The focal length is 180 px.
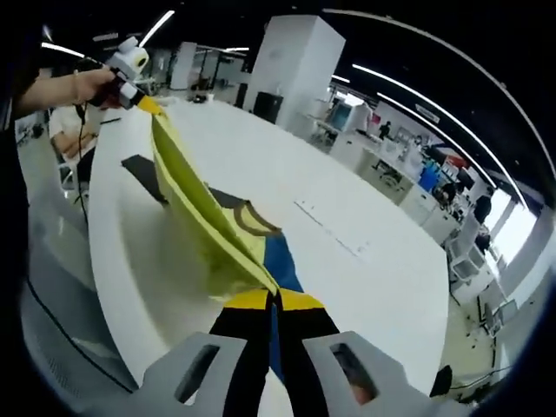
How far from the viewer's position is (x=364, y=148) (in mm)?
2049

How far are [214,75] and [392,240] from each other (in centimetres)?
638.8

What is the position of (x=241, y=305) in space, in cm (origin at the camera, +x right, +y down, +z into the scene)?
(-1.7, 5.1, 8.6)

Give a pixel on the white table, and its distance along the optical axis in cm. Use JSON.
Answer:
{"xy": [365, 261], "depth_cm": 46.2}

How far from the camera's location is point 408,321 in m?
0.321

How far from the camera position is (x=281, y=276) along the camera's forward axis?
1.158ft

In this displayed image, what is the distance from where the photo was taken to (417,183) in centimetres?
171.9

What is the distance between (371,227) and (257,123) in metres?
1.006

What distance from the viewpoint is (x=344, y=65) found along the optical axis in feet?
12.651

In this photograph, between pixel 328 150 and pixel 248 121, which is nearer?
pixel 248 121

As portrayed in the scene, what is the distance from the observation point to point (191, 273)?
0.987 ft

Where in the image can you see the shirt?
[208,217]

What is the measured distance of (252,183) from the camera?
0.584 m

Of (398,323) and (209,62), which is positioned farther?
(209,62)

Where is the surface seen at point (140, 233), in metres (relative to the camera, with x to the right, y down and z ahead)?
(-0.289, 0.052, 0.318)

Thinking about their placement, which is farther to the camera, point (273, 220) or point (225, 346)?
point (273, 220)

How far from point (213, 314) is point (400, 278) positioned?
1.726 feet

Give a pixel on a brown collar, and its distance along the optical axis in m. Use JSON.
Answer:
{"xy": [252, 219], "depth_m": 0.453}

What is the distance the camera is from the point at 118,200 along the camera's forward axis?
0.356m

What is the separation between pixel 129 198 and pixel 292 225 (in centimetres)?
44.9

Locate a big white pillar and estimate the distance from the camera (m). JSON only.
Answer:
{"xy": [295, 65], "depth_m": 2.189}
